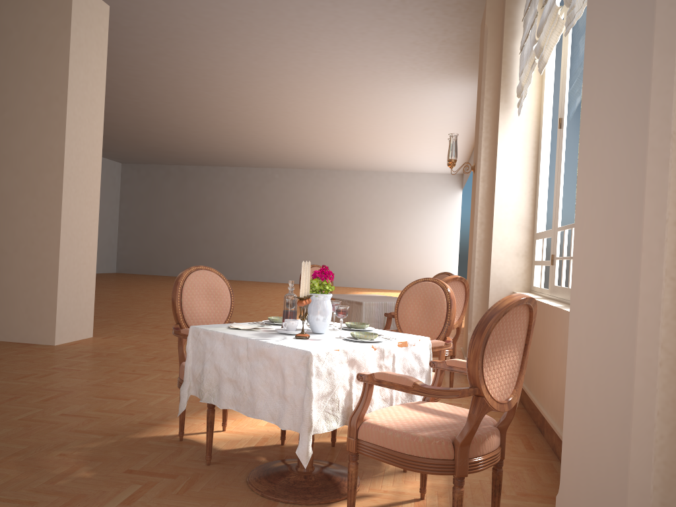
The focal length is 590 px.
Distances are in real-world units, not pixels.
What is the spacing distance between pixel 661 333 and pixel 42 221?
5894mm

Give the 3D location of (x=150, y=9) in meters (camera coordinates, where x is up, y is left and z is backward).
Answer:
(3.16, 2.36, -7.36)

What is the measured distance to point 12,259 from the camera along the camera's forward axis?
583 centimetres

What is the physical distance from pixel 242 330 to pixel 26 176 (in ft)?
14.3

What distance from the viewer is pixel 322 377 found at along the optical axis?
214cm

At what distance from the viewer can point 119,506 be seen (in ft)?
7.53

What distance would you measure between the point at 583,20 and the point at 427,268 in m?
16.1

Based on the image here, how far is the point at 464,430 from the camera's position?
1.96 metres

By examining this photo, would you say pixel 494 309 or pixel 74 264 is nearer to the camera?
pixel 494 309

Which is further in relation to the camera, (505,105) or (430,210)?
(430,210)

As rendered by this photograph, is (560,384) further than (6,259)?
No

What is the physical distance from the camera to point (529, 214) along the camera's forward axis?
512 cm

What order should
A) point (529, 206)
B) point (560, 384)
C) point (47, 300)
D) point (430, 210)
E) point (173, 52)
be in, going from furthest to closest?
point (430, 210) → point (173, 52) → point (47, 300) → point (529, 206) → point (560, 384)

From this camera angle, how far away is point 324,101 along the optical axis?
1133cm

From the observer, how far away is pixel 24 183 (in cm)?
581

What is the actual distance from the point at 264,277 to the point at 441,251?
6185 millimetres

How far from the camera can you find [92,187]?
6.24 m

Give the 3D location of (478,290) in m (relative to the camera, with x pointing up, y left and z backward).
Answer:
(-0.27, -1.29, -5.36)

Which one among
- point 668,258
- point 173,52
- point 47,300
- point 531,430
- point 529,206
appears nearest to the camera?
point 668,258

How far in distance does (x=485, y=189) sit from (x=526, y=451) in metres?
2.74

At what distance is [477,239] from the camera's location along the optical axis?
211 inches

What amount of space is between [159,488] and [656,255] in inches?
85.4

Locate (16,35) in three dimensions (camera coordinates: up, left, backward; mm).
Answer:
(2242, 3196, -5825)
